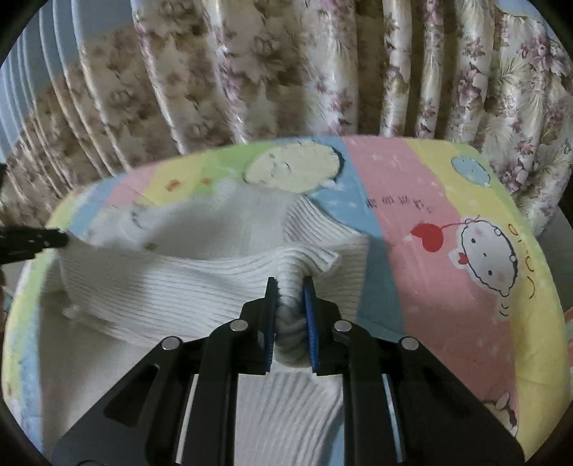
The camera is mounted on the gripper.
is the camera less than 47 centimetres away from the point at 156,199 yes
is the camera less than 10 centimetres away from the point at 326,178 no
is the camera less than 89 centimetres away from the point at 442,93 yes
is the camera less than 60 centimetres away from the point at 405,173 yes
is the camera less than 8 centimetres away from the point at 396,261 no
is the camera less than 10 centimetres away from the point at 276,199 no
